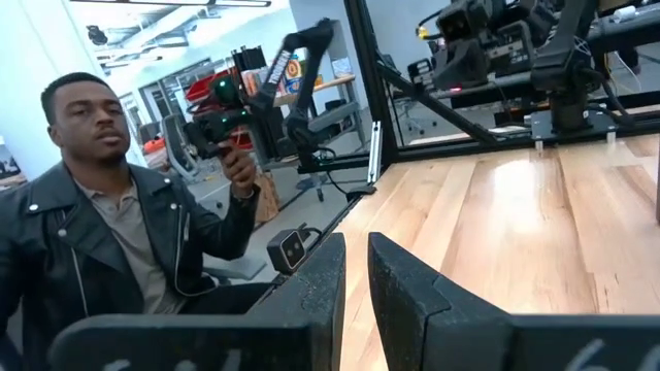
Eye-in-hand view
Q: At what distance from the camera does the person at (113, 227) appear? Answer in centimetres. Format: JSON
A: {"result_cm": 66.3}
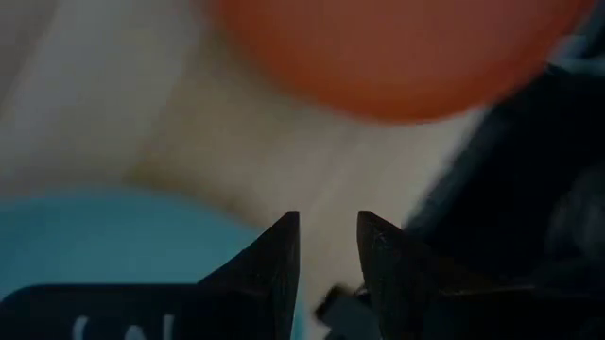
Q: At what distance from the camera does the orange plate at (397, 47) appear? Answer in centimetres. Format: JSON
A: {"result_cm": 14.1}
